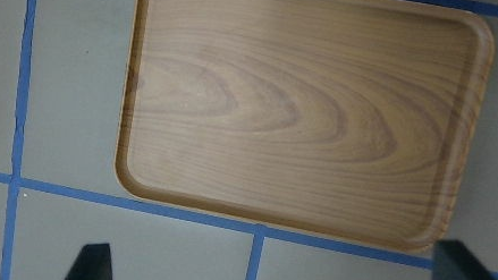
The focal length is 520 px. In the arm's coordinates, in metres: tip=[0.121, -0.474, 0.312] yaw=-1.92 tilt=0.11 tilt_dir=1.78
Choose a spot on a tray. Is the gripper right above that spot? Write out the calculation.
Tray: pixel (290, 104)
Spot straight below the gripper: (275, 73)
Gap right in the image: about 0.014 m
Gap up in the image: about -0.029 m
Image right, in the arm's axes = (cos(yaw), sin(yaw)) = (cos(-1.92), sin(-1.92)) = (-0.342, -0.940)
Image up, in the arm's axes = (-sin(yaw), cos(yaw)) = (0.940, -0.342)
Move = gap right * image right + gap up * image up = 0.014 * (-0.342, -0.940) + (-0.029) * (0.940, -0.342) = (-0.032, -0.003) m
New position = tip + move = (0.121, -0.474) + (-0.032, -0.003) = (0.089, -0.477) m
Distance to move = sqrt((-0.032)^2 + (-0.003)^2) = 0.032 m
Lined up (within 0.02 m)? 0.032 >= 0.02, so no
